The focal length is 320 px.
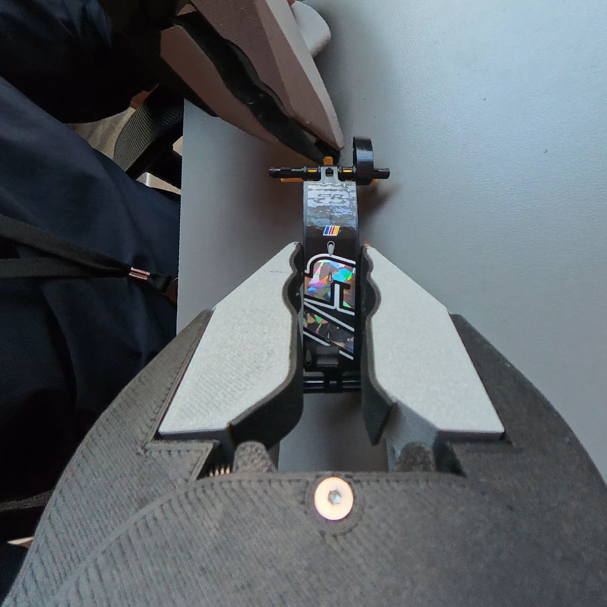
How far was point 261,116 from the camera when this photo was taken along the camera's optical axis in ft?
0.502

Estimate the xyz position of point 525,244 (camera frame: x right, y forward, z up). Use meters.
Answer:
(0.082, 0.109, 0.022)

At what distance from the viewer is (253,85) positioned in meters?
0.158

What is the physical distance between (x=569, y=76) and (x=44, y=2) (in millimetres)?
416

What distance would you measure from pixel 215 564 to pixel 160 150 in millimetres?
457

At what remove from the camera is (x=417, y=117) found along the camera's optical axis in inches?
5.69

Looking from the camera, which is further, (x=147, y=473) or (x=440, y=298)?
(x=440, y=298)

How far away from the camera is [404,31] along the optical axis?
155 mm

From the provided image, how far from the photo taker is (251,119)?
0.508ft

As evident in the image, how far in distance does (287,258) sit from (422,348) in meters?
0.061

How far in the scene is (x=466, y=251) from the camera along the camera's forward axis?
0.123 metres

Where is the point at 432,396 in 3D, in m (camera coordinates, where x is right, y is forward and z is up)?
(0.029, 0.070, -0.020)

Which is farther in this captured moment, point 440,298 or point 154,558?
point 440,298

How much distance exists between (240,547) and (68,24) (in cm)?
44.2

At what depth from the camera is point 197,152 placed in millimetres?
288

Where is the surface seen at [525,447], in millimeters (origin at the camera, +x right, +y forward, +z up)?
(43, 60, -27)

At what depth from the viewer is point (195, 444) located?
6.6cm

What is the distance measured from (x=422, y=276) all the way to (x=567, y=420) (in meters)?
0.070

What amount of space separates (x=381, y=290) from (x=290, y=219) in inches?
4.37

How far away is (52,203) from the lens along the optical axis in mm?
283
